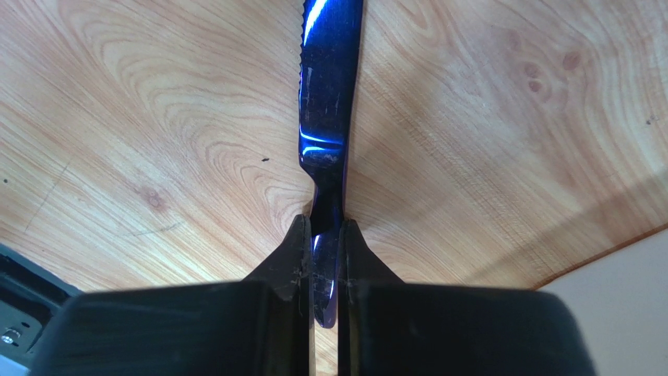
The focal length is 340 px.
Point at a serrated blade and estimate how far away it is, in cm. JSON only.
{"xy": [332, 16], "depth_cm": 10.5}
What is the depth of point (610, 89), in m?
0.104
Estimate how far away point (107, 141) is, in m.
0.150
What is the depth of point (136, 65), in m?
0.127
